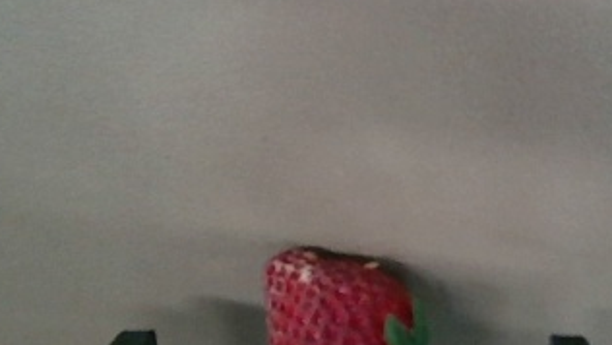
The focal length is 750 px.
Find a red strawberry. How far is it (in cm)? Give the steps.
Position in the image: (347, 326)
Edge pixels: (270, 339), (427, 339)
Apparent size = 427 − 270 = 157 px
True size ≈ 3.2 cm
Depth = focal length × true size ÷ apparent size = 750 × 3.2 ÷ 157 = 15.3 cm
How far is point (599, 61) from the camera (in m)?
0.150
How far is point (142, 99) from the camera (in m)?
0.154
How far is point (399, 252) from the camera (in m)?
0.161
